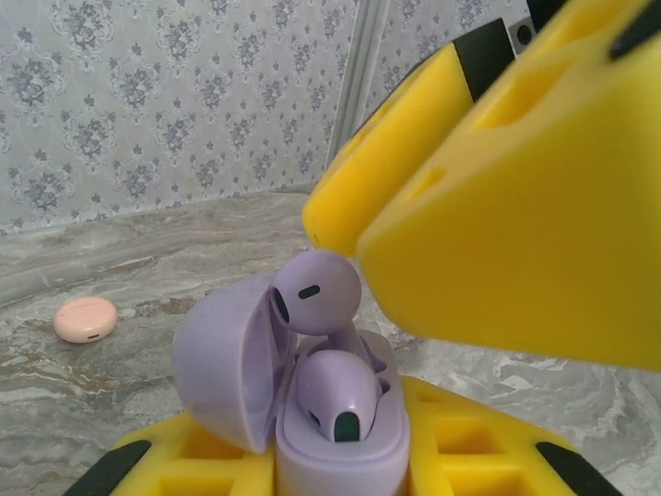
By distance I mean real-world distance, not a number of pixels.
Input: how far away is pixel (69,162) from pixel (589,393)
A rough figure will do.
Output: 663 mm
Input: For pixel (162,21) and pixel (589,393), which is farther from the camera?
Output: pixel (162,21)
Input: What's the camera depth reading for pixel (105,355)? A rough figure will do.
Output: 343 mm
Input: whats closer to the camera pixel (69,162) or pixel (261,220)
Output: pixel (69,162)
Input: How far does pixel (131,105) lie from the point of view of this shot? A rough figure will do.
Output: 527 mm
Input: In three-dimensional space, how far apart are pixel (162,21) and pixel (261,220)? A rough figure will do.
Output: 293 mm
